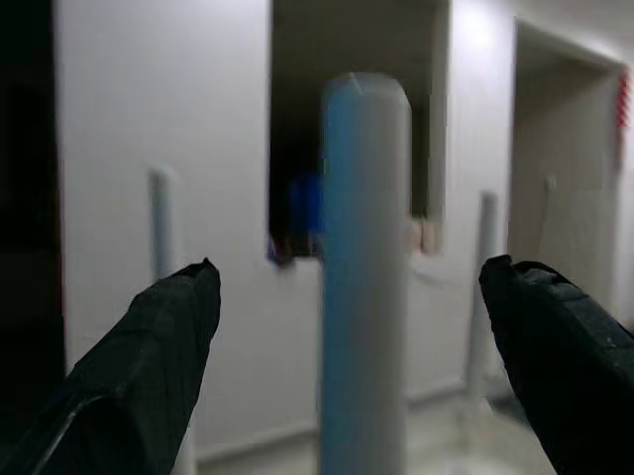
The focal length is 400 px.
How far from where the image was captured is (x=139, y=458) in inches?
2.45

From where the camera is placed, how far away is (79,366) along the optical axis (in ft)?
0.204

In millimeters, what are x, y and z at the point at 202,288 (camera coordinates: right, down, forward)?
(-26, 12, 92)

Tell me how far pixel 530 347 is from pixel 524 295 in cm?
1.0

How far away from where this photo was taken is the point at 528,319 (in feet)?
0.255

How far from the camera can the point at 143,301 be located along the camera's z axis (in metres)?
0.078

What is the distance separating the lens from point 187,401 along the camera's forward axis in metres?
0.084

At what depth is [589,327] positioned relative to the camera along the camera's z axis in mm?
66

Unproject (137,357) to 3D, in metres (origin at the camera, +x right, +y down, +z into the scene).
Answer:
(-0.027, 0.019, 0.062)

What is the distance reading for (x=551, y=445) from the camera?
0.076 metres

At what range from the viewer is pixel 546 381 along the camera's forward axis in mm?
74

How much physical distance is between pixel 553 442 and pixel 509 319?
2.4 cm

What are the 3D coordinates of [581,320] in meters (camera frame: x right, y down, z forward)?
(0.045, 0.015, 0.068)

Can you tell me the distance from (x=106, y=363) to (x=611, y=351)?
0.077m

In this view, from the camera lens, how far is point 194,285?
0.087 meters
